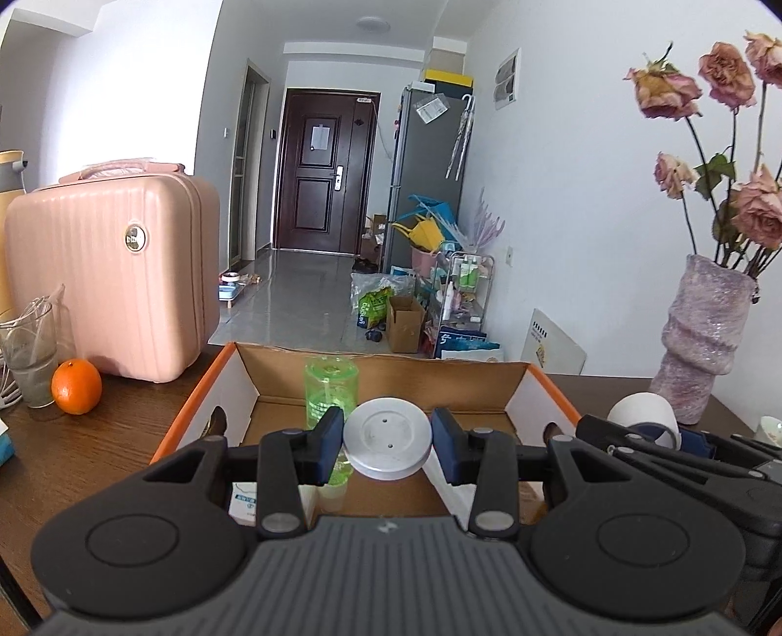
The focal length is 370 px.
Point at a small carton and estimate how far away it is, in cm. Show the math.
Pixel: (406, 323)
Opposite edges: (387, 325), (422, 325)
Span in the image = 422 - 387 = 35 px
Actual span ≈ 21.9 cm
Distance = focal length × actual span / span in the image = 370 × 21.9 / 35 = 231.5 cm
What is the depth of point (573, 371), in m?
1.072
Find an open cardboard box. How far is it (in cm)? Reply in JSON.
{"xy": [391, 365], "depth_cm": 37.3}
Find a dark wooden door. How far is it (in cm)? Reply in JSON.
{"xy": [325, 171], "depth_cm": 417.7}
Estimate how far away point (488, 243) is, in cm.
202.7
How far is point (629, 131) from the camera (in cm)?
79.4
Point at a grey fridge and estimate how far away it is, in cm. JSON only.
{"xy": [430, 171], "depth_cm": 267.7}
